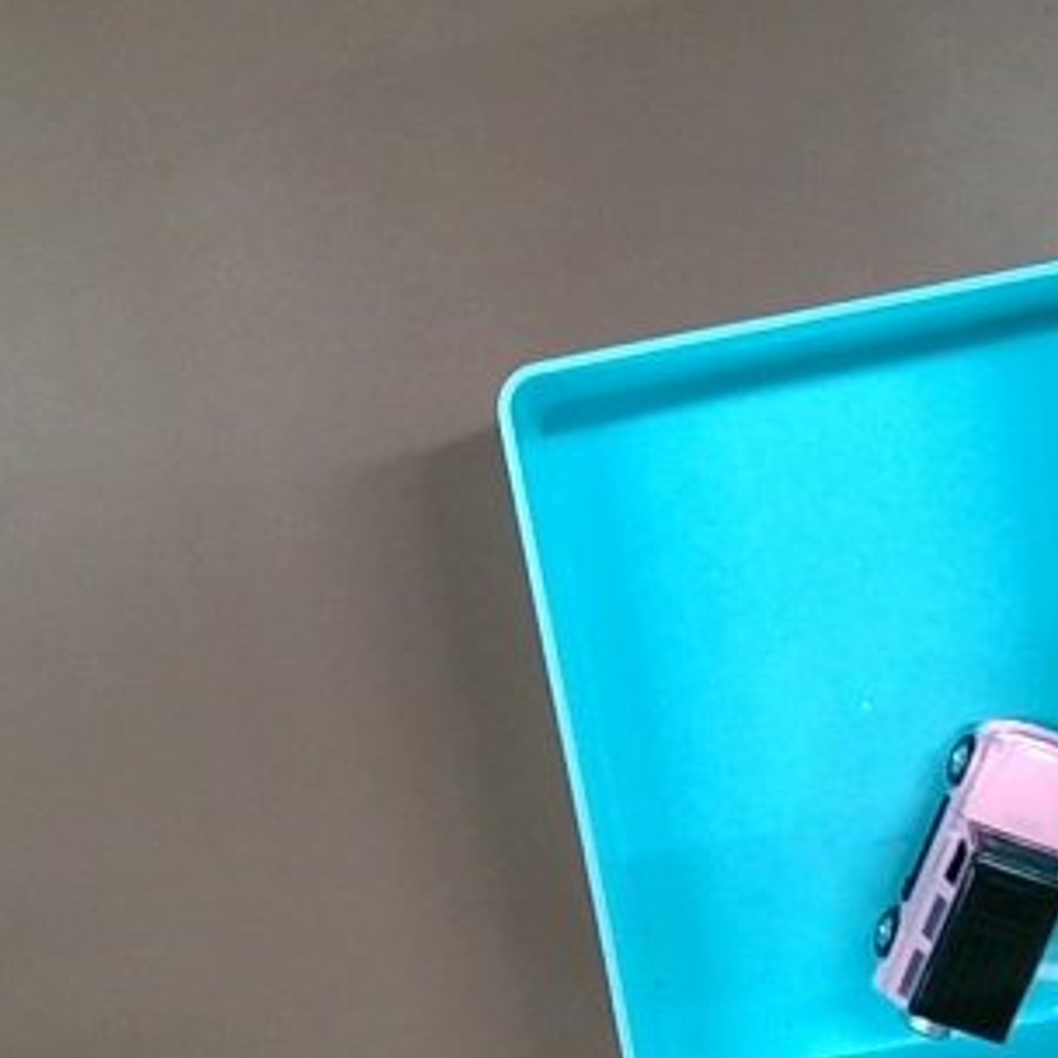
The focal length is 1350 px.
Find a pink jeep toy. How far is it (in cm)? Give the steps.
Pixel: (965, 937)
Endpoints: (922, 1027), (1050, 733)
Apparent size = √((1050 - 922)² + (1027 - 733)²) = 321 px
Actual size ≈ 12.6 cm
Distance = focal length · actual size / apparent size = 1350 · 12.6 / 321 = 53.0 cm
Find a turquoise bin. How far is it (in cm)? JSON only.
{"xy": [840, 530], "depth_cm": 54.6}
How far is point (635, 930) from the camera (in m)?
0.572
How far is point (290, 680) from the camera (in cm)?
55.9
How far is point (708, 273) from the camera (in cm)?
52.9
